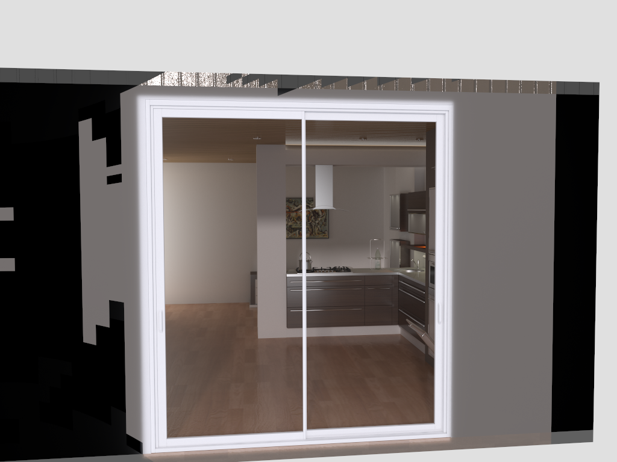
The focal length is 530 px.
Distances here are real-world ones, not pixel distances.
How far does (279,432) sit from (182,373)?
214 centimetres

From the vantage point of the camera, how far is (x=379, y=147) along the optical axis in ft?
24.9

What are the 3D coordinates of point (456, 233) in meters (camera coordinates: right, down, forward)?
(1.15, 0.02, 4.15)

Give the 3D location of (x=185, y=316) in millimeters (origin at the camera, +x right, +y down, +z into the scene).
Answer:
(-2088, 1445, 9057)

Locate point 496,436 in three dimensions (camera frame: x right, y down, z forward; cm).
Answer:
(149, 164, 425)

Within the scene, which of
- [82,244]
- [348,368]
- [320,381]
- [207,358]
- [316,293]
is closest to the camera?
[82,244]

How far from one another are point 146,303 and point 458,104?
278 centimetres

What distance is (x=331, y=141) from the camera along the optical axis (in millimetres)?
7083

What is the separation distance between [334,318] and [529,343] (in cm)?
355

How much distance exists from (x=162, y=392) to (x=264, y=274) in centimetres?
356

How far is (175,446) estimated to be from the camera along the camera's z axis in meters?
3.99

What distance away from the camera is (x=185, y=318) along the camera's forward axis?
8.86 meters

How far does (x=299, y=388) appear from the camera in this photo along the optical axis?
5359mm

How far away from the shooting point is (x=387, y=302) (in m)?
7.58

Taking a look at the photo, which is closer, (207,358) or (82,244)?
(82,244)

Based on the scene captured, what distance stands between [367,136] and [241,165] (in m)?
4.20

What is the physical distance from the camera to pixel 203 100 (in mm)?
3890

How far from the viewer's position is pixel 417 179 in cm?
815

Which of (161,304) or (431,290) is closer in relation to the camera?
(161,304)

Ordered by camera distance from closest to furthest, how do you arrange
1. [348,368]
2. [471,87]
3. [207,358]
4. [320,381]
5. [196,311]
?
[471,87] < [320,381] < [348,368] < [207,358] < [196,311]

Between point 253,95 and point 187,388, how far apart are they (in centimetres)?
307

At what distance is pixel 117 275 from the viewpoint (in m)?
3.87

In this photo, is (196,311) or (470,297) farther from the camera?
(196,311)
